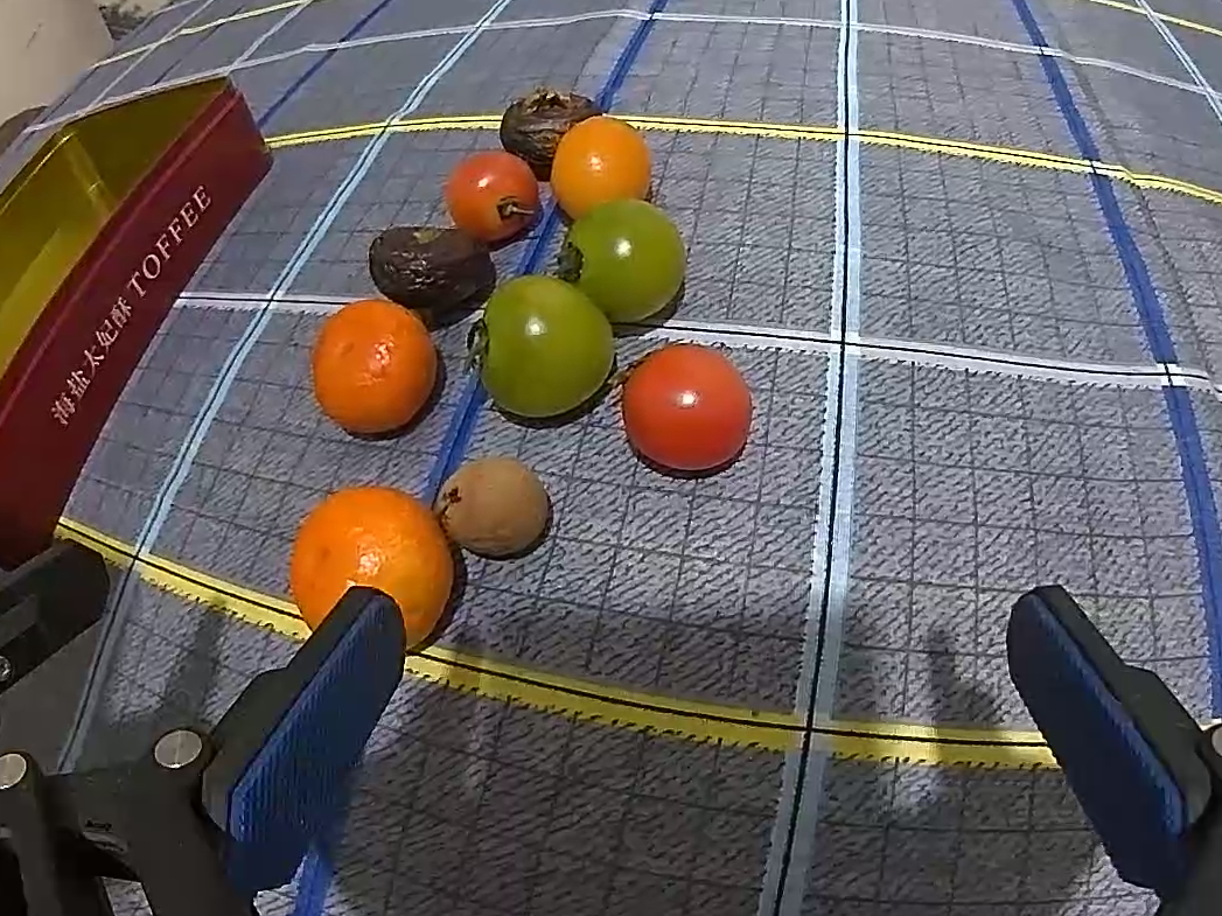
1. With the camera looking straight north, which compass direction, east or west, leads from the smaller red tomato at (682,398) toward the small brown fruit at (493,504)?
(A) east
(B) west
B
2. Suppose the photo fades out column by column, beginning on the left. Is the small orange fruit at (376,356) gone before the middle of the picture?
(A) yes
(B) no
A
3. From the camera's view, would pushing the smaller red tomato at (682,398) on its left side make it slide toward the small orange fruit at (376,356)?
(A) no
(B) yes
A
